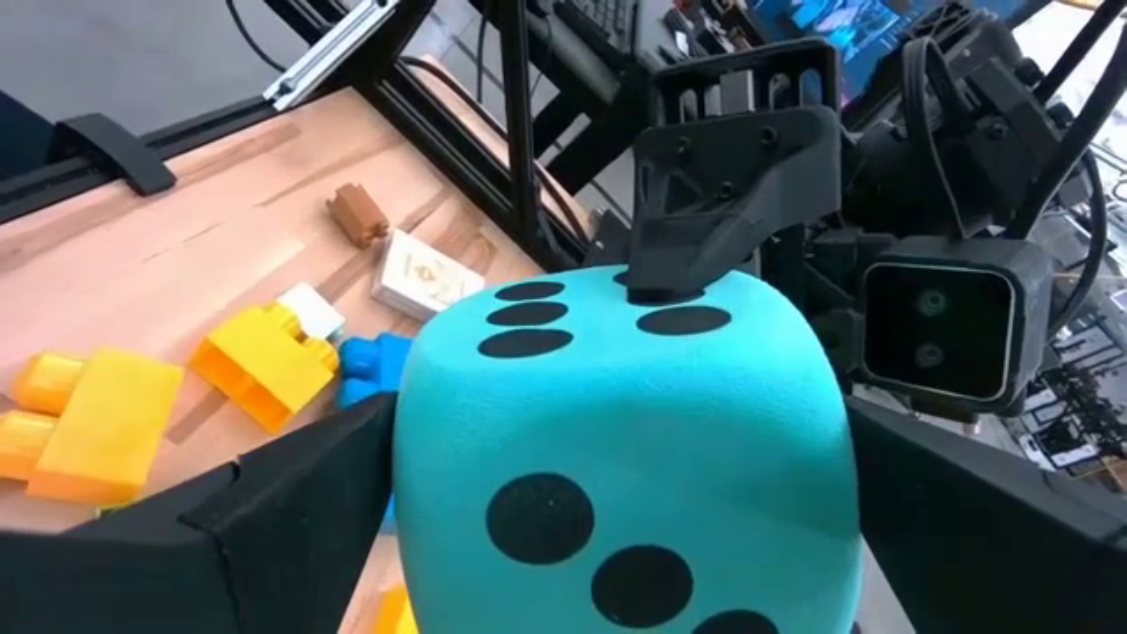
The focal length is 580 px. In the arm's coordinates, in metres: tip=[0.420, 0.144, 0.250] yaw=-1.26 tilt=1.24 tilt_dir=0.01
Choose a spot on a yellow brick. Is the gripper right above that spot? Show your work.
Yellow brick: pixel (95, 460)
Spot straight below the gripper: below the picture
Gap right in the picture: about -0.077 m
Gap up in the picture: about 0.066 m
Picture right, in the arm's axes = (cos(yaw), sin(yaw)) = (cos(-1.26), sin(-1.26)) = (0.306, -0.952)
Picture up, in the arm's axes = (-sin(yaw), cos(yaw)) = (0.952, 0.306)
Move = gap right * picture right + gap up * picture up = -0.077 * (0.306, -0.952) + 0.066 * (0.952, 0.306) = (0.039, 0.093) m
New position = tip + move = (0.420, 0.144) + (0.039, 0.093) = (0.459, 0.237) m
Length of the move = sqrt(0.039^2 + 0.093^2) = 0.101 m
Lined up (within 0.02 m)? 0.101 >= 0.02, so no
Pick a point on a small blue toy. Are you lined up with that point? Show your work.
Small blue toy: pixel (374, 358)
Spot straight below the gripper: below the picture
Gap right in the picture: about 0.028 m
Gap up in the picture: about 0.184 m
Picture right, in the arm's axes = (cos(yaw), sin(yaw)) = (cos(-1.26), sin(-1.26)) = (0.306, -0.952)
Picture up, in the arm's axes = (-sin(yaw), cos(yaw)) = (0.952, 0.306)
Move = gap right * picture right + gap up * picture up = 0.028 * (0.306, -0.952) + 0.184 * (0.952, 0.306) = (0.184, 0.030) m
New position = tip + move = (0.420, 0.144) + (0.184, 0.030) = (0.604, 0.174) m
Length of the move = sqrt(0.184^2 + 0.030^2) = 0.186 m
Lined up (within 0.02 m)? 0.186 >= 0.02, so no
